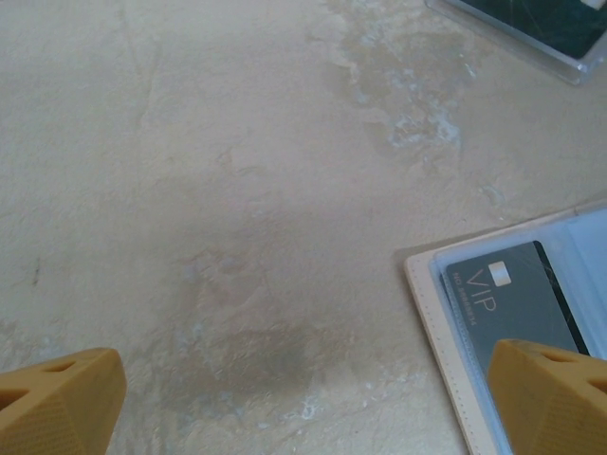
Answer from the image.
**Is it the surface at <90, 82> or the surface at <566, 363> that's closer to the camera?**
surface at <566, 363>

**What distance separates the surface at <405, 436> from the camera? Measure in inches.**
6.5

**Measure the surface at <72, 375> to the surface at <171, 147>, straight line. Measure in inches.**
5.6

